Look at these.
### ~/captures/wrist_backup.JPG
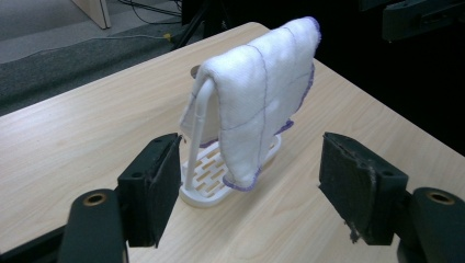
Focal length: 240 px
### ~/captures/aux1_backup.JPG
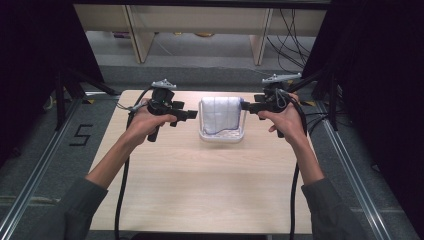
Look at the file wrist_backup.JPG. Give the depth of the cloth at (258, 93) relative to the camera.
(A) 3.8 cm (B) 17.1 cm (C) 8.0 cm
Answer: B
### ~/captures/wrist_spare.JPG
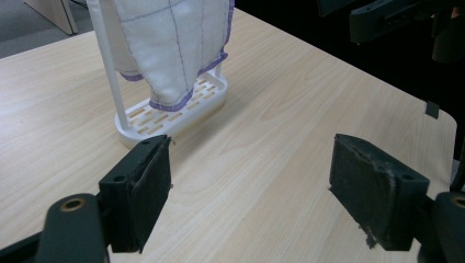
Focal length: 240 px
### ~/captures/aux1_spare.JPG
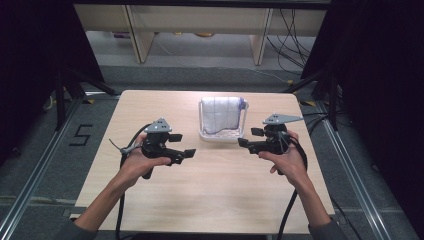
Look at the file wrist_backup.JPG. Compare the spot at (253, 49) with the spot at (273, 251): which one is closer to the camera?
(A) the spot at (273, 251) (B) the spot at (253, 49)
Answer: B
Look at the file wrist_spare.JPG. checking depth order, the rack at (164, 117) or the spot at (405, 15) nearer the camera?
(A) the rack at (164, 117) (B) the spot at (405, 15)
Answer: B
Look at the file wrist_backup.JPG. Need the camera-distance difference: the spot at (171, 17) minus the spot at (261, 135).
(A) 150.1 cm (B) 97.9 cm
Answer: A
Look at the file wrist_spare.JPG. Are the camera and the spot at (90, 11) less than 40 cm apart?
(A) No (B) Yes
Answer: B
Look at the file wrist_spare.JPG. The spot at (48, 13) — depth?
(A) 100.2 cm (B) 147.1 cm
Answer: B
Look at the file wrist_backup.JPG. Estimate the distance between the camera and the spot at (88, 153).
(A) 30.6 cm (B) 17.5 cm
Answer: A
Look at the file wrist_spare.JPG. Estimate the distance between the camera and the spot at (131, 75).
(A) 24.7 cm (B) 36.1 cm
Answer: A
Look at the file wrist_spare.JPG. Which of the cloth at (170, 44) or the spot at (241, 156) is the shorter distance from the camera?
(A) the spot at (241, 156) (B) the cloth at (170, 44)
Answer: B
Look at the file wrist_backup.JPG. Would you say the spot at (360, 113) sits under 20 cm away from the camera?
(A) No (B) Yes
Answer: A
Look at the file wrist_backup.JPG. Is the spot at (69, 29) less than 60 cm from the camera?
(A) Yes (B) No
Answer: B
